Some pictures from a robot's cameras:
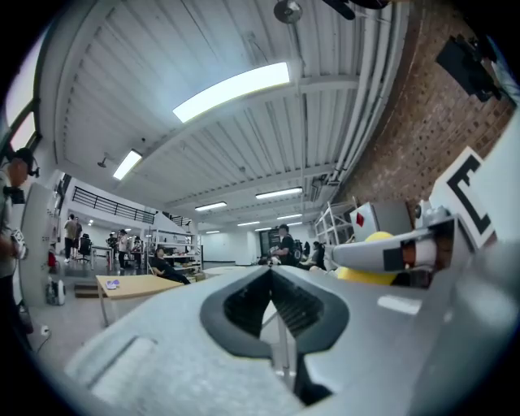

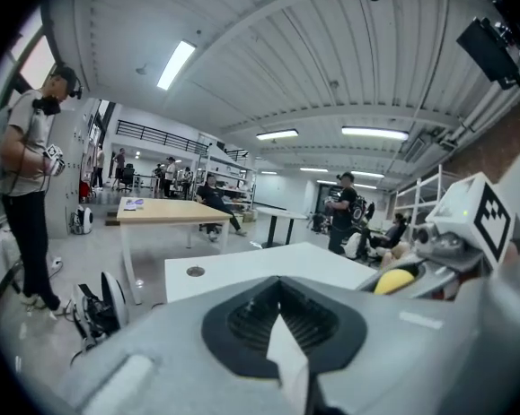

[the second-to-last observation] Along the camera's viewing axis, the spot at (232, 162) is 2.2 m out.
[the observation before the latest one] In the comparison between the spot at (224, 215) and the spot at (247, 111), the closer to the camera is the spot at (247, 111).
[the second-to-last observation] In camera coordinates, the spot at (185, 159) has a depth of 1.9 m.
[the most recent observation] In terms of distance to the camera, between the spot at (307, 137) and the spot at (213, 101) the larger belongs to the spot at (307, 137).
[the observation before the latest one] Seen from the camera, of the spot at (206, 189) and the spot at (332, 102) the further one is the spot at (206, 189).
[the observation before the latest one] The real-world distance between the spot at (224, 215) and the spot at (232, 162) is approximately 2.6 m.
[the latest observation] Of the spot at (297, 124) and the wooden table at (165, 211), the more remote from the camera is the spot at (297, 124).
